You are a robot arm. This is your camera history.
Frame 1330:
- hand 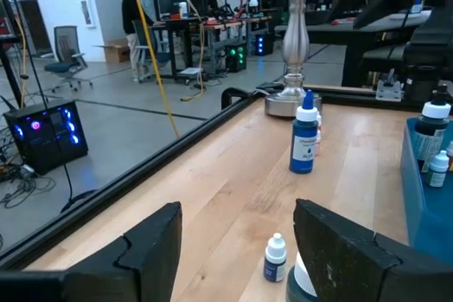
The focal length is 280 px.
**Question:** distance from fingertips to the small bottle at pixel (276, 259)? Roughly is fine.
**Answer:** 15 centimeters

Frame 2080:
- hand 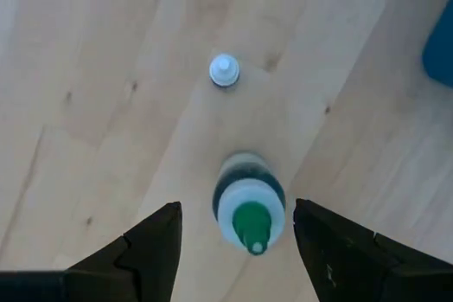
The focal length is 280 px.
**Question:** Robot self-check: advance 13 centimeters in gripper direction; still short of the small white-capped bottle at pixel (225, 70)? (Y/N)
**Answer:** N

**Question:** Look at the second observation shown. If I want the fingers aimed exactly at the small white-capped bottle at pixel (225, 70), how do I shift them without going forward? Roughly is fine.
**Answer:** left by 0 centimeters, up by 5 centimeters

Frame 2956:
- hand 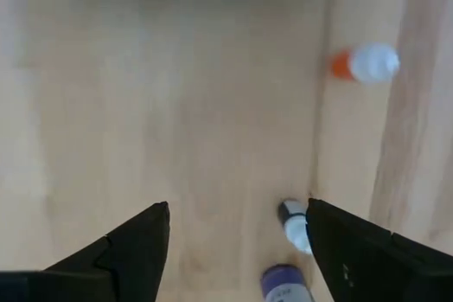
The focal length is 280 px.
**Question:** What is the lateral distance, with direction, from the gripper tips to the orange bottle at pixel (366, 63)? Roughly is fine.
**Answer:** right by 7 centimeters

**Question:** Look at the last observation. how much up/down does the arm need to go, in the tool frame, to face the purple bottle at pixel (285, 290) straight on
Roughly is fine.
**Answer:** down by 9 centimeters

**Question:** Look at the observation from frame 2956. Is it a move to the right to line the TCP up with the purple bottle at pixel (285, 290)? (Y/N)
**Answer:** Y

